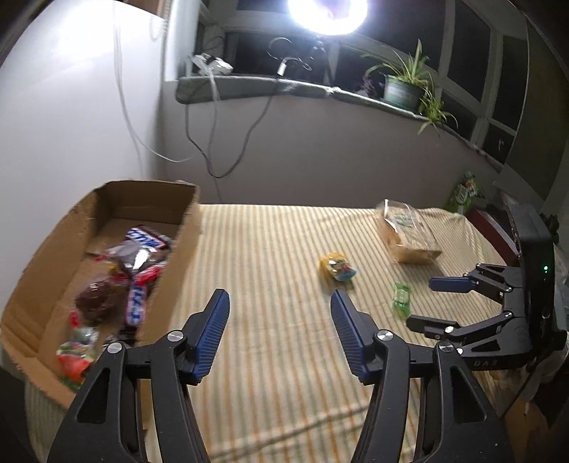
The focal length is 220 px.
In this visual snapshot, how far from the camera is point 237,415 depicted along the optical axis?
0.401ft

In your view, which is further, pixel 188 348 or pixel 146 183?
pixel 146 183

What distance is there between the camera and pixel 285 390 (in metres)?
0.145

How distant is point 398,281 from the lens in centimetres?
25.1

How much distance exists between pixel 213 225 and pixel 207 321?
0.213 m

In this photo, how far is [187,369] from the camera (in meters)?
0.063

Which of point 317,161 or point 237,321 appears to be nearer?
point 237,321

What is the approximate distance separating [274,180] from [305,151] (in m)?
0.134

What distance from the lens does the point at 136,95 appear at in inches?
12.91

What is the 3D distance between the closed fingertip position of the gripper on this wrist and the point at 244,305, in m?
0.088

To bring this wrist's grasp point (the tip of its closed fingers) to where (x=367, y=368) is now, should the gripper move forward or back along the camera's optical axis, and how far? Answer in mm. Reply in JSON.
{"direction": "back", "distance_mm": 71}

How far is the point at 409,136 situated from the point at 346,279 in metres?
0.651

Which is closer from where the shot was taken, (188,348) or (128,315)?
(188,348)

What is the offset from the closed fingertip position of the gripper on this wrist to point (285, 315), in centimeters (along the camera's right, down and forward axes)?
(0.5, 4.2, 7.2)

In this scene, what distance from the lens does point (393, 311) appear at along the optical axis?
0.710 feet

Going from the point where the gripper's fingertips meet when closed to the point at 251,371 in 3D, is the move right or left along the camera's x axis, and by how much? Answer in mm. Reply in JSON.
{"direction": "left", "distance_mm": 24}

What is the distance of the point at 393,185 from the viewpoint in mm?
724

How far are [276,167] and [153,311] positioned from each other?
0.580 m

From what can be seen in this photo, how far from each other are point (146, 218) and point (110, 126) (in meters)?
0.215

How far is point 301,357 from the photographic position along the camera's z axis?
17.0cm

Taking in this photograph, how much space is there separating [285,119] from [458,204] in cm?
84.6

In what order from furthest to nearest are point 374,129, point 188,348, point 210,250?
point 374,129
point 210,250
point 188,348

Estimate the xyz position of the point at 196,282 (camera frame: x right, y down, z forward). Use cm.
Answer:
(-8.9, 4.9, 21.5)

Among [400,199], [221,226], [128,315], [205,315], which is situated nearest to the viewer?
[205,315]

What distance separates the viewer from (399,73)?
52.3 cm

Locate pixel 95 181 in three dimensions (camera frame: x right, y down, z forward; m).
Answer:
(-0.313, -0.092, 0.263)

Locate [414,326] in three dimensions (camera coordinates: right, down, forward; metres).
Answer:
(0.126, 0.084, 0.164)
